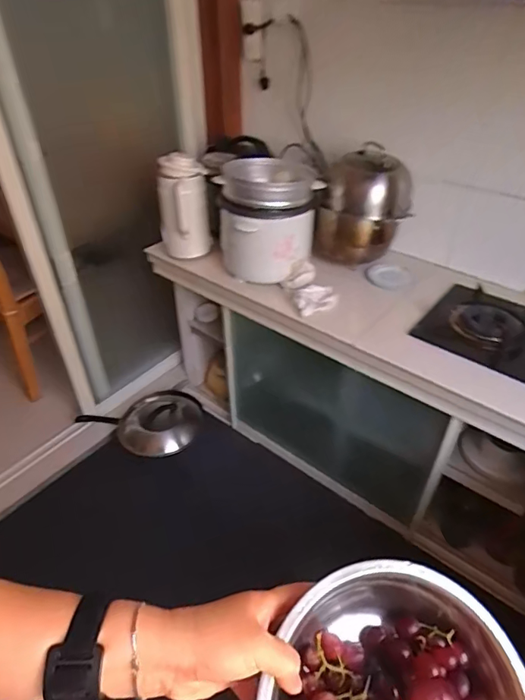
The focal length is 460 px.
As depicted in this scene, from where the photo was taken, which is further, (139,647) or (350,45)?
(350,45)

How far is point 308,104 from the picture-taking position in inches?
51.07

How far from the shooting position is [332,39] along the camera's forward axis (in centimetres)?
107.7

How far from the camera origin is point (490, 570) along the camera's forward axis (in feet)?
4.561

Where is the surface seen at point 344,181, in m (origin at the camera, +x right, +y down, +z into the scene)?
(0.222, -0.454, 1.230)

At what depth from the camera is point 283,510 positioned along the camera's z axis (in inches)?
69.20

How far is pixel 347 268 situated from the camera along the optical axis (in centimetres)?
134.7

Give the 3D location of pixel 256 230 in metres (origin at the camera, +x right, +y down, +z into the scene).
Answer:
(-0.015, -0.315, 1.202)

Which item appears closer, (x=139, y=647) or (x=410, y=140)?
(x=139, y=647)

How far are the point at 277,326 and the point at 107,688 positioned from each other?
1.108 meters

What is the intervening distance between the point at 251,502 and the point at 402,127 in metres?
1.399

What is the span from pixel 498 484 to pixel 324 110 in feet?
3.717

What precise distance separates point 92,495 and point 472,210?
1648 mm

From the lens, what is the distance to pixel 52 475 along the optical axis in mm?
1730

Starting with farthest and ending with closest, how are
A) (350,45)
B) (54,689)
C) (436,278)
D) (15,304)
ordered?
(15,304) → (436,278) → (350,45) → (54,689)

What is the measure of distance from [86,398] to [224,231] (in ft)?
2.984

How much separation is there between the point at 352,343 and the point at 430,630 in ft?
2.658

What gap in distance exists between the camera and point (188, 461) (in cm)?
176.8

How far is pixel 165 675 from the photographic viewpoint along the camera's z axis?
30.6 centimetres

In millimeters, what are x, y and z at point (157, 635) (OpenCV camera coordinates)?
(-72, 195, 312)

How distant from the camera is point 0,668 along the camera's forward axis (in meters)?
0.289

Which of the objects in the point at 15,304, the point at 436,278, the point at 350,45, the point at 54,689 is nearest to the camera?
the point at 54,689

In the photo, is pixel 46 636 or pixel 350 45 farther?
pixel 350 45
